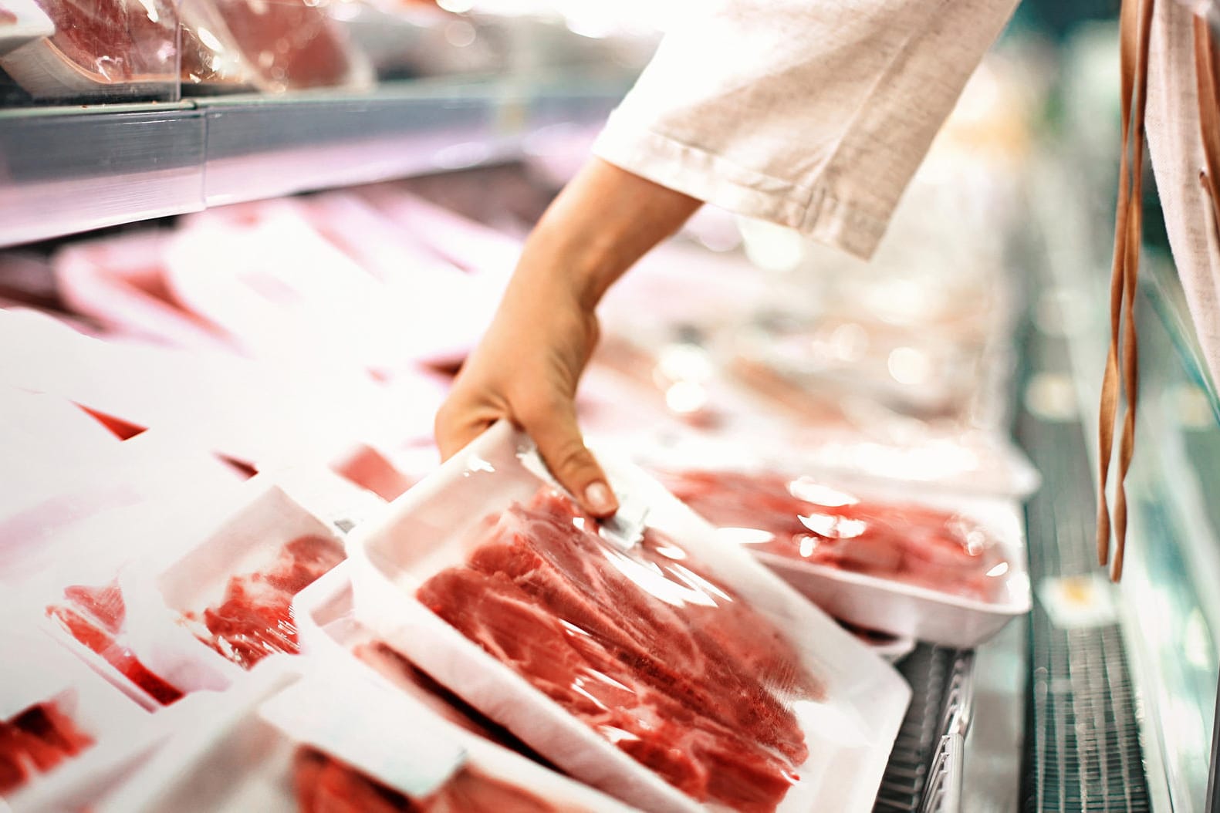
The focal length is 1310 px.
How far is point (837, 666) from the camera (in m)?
0.630
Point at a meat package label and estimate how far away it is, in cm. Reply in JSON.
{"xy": [369, 731], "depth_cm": 49.1}
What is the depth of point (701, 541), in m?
0.656
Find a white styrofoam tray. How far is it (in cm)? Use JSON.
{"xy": [881, 590], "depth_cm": 68.9}
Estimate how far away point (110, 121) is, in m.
0.568
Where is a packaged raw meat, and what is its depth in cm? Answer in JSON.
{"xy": [873, 548], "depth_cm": 72.9}
